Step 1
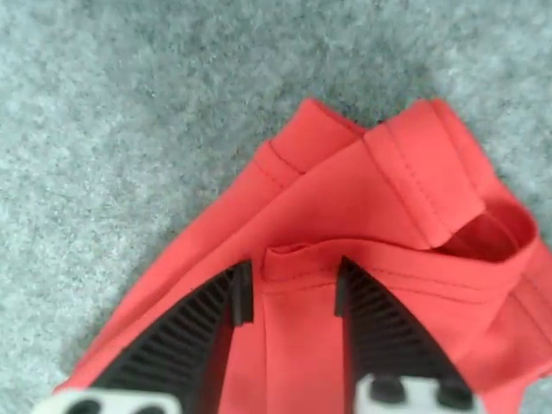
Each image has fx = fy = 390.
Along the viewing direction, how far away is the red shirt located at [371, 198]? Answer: 12.4cm
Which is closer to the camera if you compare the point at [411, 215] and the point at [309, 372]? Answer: the point at [411, 215]
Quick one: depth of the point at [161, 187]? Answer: 14.2cm
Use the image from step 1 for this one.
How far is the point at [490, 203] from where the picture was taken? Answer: 12.3cm
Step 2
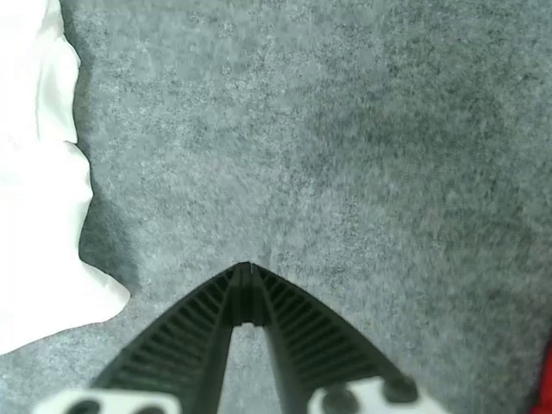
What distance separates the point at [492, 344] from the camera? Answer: 23.2cm
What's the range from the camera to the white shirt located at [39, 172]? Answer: 21.9cm
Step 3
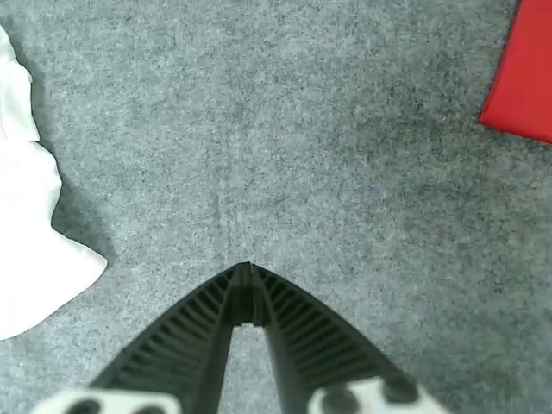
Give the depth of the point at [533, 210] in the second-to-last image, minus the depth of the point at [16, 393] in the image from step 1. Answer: 4.8cm
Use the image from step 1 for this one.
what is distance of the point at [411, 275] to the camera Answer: 13.0cm
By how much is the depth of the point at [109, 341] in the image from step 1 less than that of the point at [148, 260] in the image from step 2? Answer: 8.6cm
